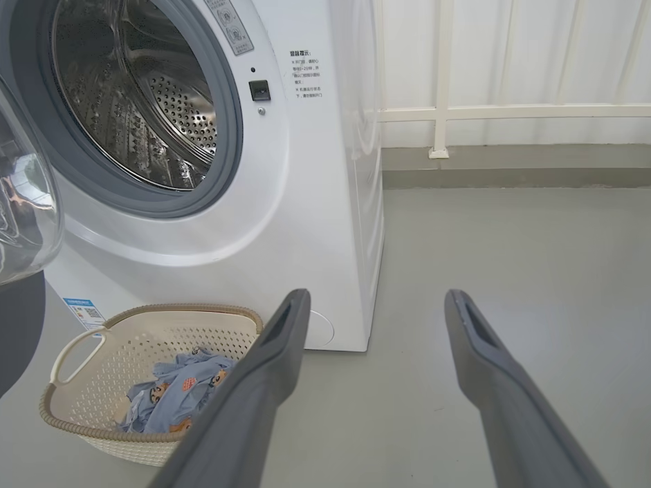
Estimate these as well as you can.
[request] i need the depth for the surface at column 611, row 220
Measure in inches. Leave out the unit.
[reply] 32.8
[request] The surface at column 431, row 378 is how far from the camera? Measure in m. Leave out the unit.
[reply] 0.543
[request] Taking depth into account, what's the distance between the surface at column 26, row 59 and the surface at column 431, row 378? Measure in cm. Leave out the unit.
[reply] 70.4
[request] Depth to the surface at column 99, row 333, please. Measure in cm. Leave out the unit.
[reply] 56.0
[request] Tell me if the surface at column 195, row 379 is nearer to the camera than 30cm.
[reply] Nope.
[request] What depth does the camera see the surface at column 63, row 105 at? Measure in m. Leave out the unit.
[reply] 0.503
